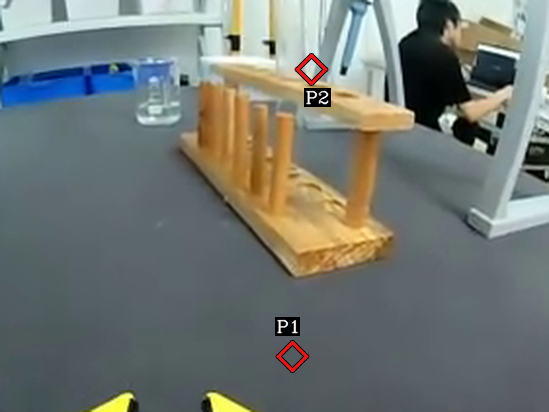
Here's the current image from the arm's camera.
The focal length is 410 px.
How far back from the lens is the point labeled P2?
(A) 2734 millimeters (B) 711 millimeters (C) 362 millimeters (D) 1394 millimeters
A
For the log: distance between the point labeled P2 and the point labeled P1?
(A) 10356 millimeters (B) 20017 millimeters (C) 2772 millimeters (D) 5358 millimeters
C
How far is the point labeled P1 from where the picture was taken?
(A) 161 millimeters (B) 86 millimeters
A
